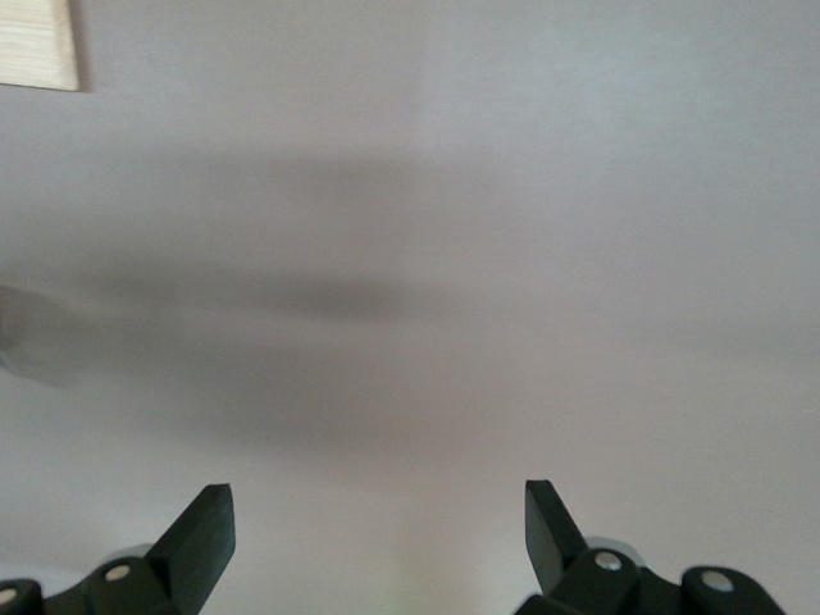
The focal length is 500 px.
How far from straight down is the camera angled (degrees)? 20
